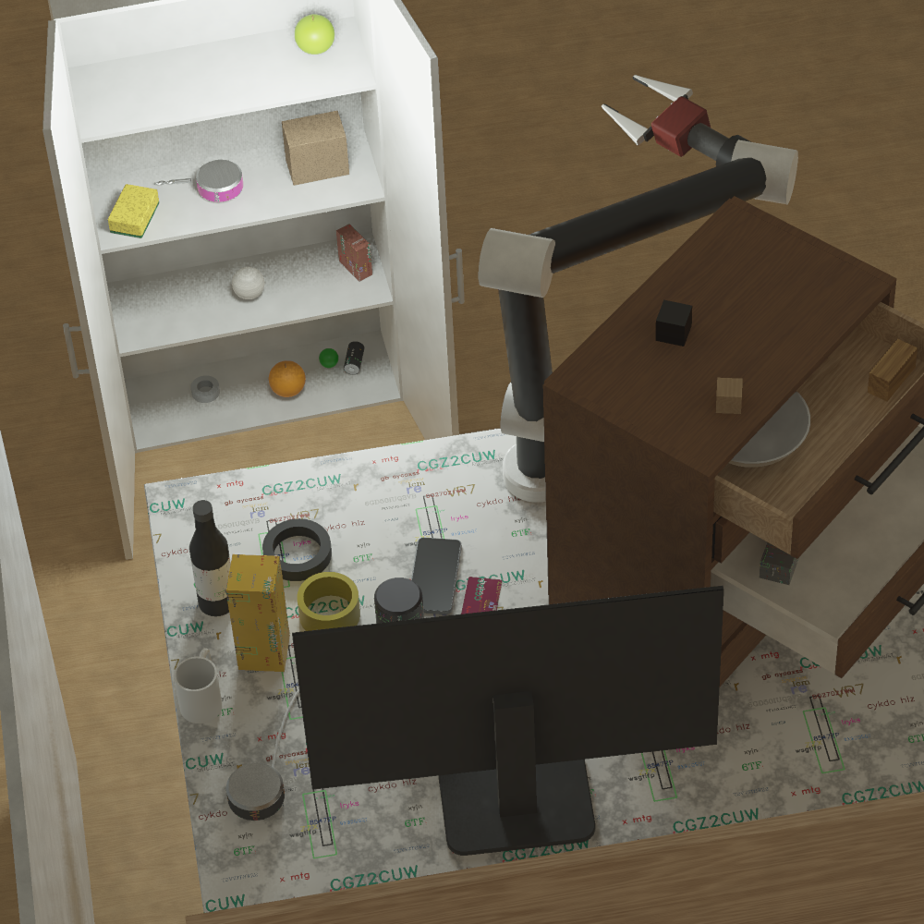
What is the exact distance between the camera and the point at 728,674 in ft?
15.142

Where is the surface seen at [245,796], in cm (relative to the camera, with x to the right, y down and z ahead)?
(-32.0, 49.3, 449.2)

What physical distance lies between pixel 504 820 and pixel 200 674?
0.525m

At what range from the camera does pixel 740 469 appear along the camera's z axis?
4.344 metres

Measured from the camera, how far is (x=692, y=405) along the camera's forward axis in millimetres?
4292

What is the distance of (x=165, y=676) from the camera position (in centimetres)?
559.8

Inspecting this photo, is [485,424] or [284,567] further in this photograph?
[485,424]

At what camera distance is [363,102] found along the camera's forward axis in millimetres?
5627

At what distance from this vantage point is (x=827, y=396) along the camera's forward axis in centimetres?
442.8

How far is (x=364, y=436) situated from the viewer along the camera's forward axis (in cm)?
596.0

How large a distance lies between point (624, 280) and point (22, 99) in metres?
1.417

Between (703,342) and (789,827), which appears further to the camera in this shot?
(703,342)

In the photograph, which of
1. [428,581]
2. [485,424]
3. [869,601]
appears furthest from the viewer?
[485,424]

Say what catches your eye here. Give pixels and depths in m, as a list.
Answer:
- card (481, 595): 4.763 m
- box (258, 613): 4.571 m

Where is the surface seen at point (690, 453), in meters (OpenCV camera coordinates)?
(0.318, -0.012, 4.235)

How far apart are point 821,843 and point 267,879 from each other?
939mm

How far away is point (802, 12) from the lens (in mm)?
6719

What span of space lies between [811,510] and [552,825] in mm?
646
